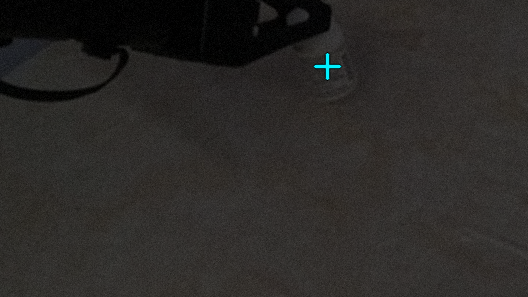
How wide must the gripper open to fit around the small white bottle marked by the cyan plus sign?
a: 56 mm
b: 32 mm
b
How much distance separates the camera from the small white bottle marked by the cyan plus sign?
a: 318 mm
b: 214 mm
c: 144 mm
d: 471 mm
d
